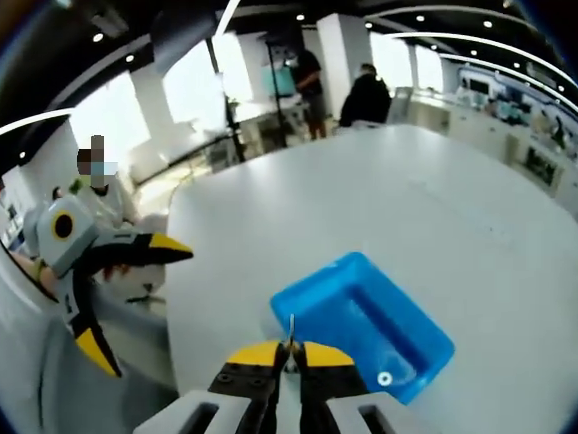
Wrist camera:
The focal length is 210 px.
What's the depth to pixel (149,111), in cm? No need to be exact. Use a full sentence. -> Measured from the camera, pixel (149,111) is 293cm away.
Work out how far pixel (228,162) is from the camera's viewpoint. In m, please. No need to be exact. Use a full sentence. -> The z-distance from the camera to pixel (228,162) is 2.18m.
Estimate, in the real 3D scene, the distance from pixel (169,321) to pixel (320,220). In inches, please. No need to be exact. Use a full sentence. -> The distance of pixel (169,321) from pixel (320,220) is about 13in.
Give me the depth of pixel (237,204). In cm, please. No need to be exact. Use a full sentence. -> The distance from the camera to pixel (237,204) is 51cm.
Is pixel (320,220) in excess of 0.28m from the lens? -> Yes.
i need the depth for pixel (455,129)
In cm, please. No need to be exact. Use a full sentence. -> From the viewpoint of this photo, pixel (455,129) is 172cm away.
